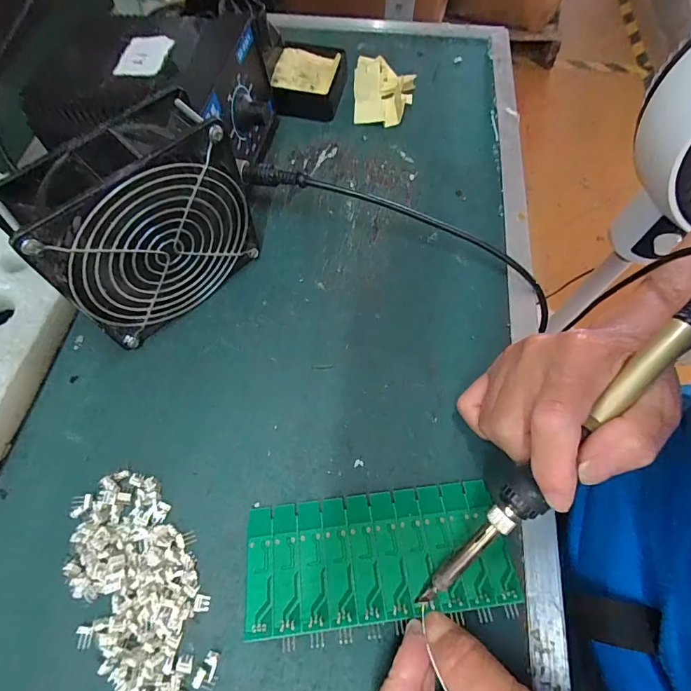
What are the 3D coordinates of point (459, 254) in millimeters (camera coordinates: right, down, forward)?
(87, -70, 330)

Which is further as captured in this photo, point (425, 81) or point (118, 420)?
point (425, 81)

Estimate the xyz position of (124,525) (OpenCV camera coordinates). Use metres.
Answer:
(-0.124, 0.101, 0.246)

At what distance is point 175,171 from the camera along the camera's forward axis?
22.1 cm

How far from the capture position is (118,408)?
0.280 metres

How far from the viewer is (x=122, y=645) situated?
222 millimetres

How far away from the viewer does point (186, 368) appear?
292mm

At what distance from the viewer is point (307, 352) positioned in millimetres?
298

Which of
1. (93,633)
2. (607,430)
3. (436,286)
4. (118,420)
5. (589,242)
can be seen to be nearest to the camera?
(607,430)

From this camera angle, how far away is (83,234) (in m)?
0.210

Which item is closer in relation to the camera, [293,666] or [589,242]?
[293,666]

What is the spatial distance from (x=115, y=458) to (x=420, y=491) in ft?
0.609

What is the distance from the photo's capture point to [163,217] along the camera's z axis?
9.36 inches

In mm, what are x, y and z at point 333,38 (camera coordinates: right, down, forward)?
(-12, -320, 443)

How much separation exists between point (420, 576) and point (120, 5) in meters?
0.559

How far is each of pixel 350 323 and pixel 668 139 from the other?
1.505ft

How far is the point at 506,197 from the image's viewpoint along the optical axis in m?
0.350

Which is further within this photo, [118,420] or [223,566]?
[118,420]

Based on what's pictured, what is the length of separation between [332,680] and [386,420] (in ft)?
0.451

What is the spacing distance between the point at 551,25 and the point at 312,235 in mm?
1830

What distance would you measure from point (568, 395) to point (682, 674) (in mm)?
193

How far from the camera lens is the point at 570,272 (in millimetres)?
1267

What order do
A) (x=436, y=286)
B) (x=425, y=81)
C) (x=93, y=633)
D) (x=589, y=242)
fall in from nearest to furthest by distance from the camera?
(x=93, y=633)
(x=436, y=286)
(x=425, y=81)
(x=589, y=242)
